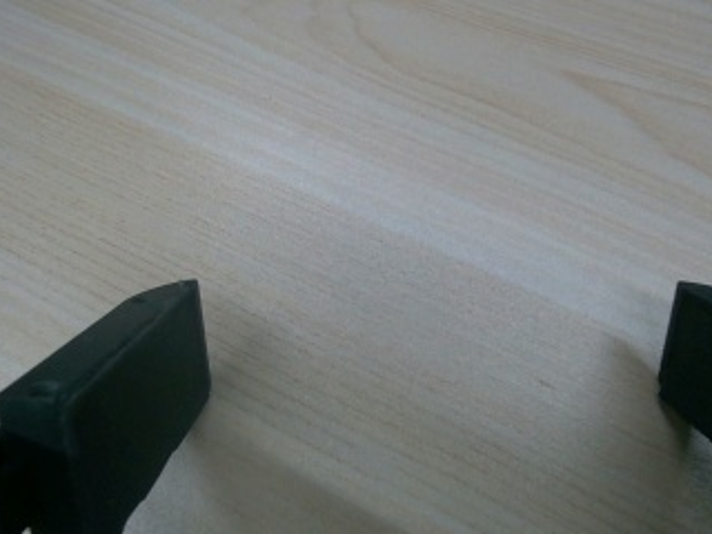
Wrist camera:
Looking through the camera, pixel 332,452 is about 9 centimeters away.
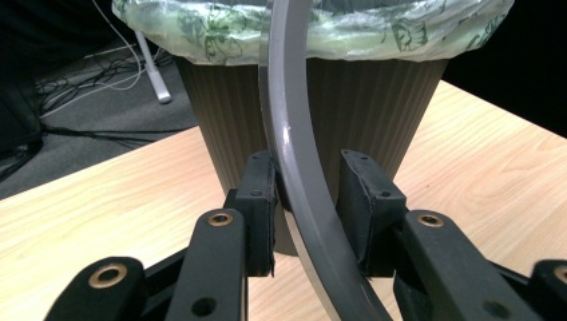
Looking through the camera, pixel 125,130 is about 146 centimeters away.
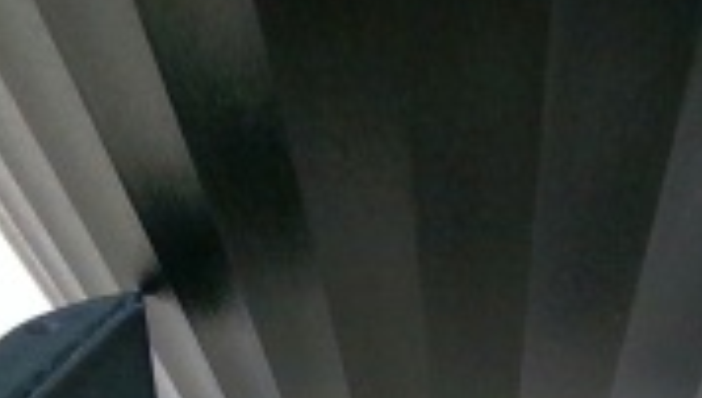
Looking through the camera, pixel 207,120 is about 7 centimeters away.
